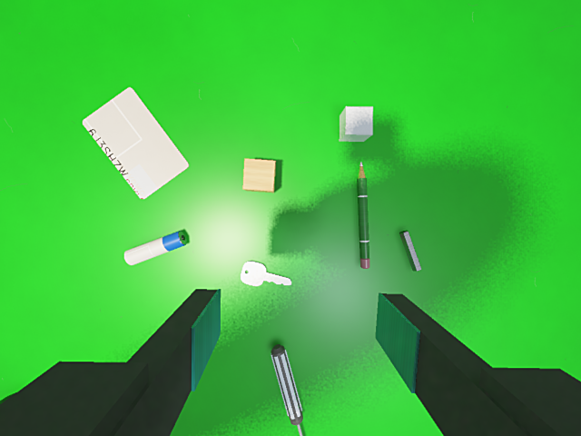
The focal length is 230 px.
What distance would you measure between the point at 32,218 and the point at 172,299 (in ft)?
0.471

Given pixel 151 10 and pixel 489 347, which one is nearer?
pixel 151 10

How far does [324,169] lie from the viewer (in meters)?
0.221

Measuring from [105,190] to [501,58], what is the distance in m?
0.390

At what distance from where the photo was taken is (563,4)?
0.222m

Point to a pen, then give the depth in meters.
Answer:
[363, 219], 0.216 meters

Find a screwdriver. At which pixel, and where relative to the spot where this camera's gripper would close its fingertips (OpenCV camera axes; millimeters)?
[287, 385], offset (-7, 109, 103)

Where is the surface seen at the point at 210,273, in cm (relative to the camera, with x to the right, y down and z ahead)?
(-7.6, 5.3, 22.1)

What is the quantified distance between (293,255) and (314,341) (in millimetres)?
87

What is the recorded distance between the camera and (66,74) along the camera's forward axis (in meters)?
0.206

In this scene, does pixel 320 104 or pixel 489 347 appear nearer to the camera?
pixel 320 104

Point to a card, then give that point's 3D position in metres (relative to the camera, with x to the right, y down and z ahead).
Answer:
(135, 143), at (-0.139, -0.067, 0.211)

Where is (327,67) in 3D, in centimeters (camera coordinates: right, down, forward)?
(3.4, -13.8, 21.6)

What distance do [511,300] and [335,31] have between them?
0.313 meters

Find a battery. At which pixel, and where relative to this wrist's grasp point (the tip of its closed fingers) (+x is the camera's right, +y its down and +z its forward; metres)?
[155, 248], offset (-0.122, -0.020, 0.091)

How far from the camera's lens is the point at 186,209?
217 mm

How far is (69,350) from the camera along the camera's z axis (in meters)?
0.219

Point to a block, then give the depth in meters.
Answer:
(259,175), 0.193 meters

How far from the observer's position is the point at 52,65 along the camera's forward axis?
0.205 metres

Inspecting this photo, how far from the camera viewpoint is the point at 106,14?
0.205 metres

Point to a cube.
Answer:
[356, 123]

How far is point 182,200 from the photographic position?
0.216 metres
